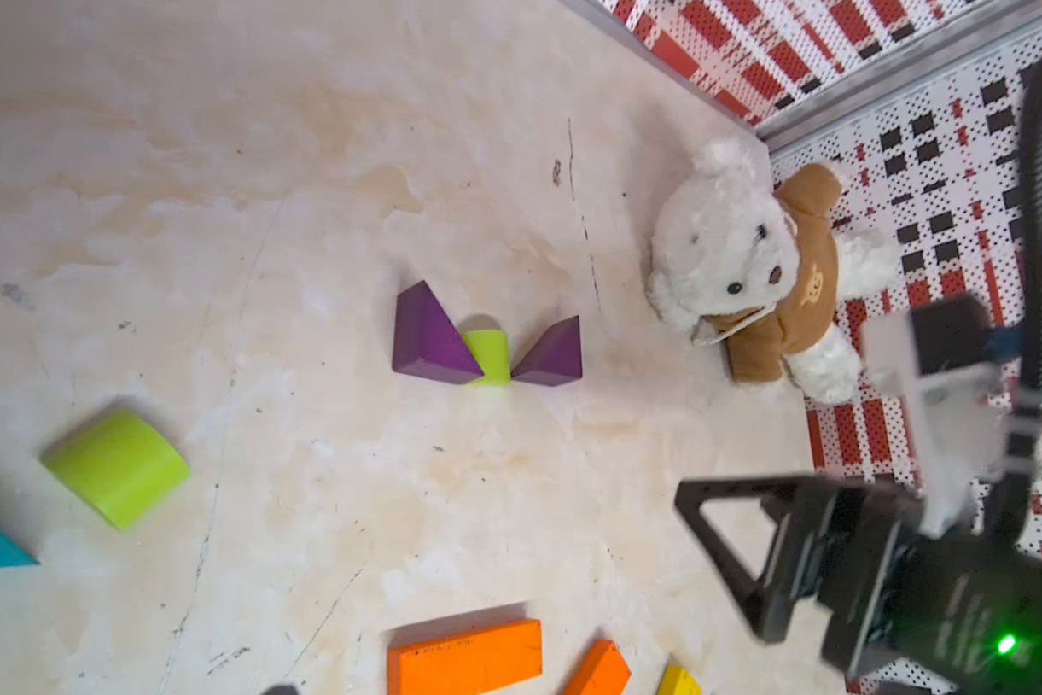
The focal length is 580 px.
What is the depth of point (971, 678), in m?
0.203
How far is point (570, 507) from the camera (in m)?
0.392
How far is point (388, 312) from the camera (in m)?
0.319
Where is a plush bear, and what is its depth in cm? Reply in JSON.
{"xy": [753, 274], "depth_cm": 46.4}
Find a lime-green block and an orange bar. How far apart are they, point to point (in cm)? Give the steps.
Lime-green block: pixel (122, 466), depth ≈ 21.3 cm
Orange bar: pixel (440, 672), depth ≈ 29.2 cm
Offset in the image plane ≈ 14.6 cm
Depth offset = 29.2 - 21.3 = 7.9 cm
Straight-line distance = √(offset in the image plane² + depth offset²) = √(14.6² + 7.9²) = 16.6 cm
